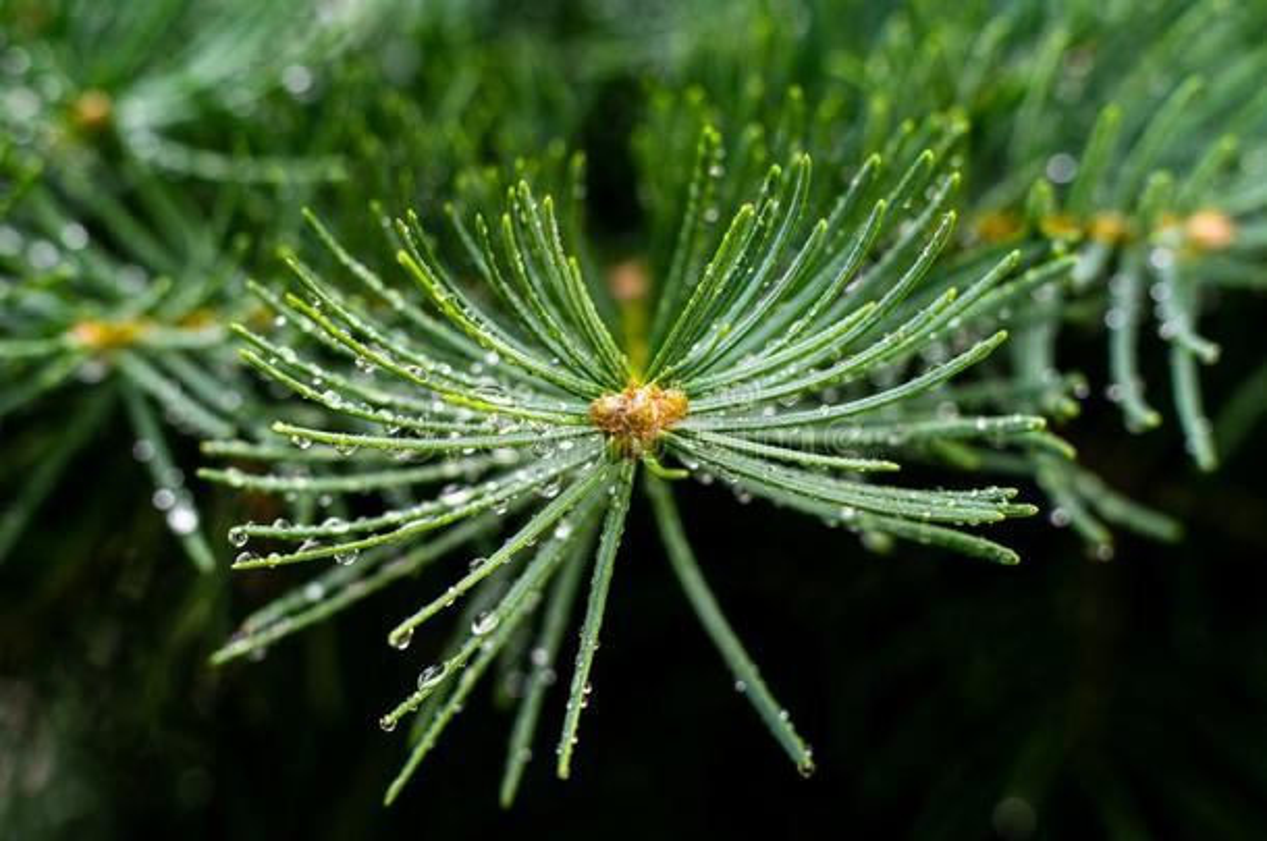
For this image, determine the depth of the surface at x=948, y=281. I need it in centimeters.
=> roughly 21.4 centimetres
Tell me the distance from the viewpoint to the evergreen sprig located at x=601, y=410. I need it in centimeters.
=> roughly 17.8 centimetres
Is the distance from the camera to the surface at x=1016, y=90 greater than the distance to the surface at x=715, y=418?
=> yes
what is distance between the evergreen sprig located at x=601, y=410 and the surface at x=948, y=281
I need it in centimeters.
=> roughly 5.3 centimetres
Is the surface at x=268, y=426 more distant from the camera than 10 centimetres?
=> yes
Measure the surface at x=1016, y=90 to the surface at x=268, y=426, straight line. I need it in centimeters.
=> roughly 9.5 centimetres
